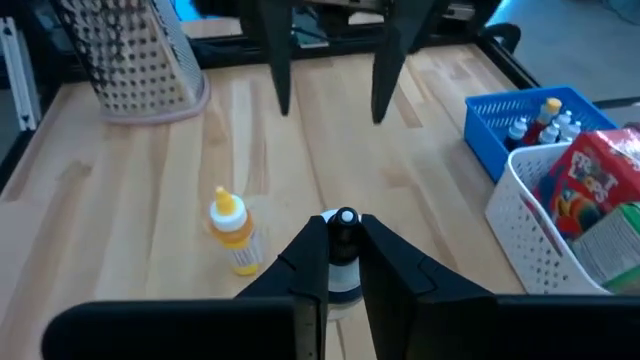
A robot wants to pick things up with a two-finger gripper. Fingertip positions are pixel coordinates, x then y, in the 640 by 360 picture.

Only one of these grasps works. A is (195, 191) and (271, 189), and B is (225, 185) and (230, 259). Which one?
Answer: B

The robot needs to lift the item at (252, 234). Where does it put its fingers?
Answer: [[205, 231], [255, 209]]

